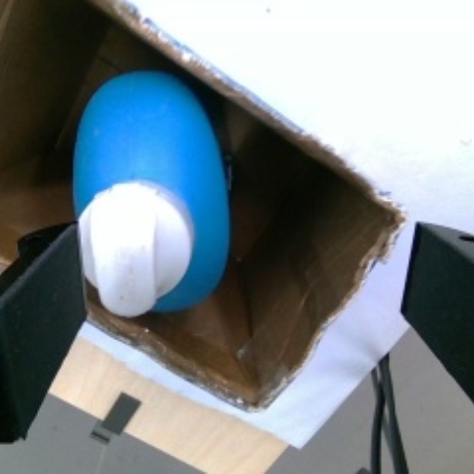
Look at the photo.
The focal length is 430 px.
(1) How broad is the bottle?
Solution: I'd estimate 49 mm.
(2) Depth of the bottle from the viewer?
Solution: Looks like 120 mm.
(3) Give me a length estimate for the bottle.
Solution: Around 82 mm long.
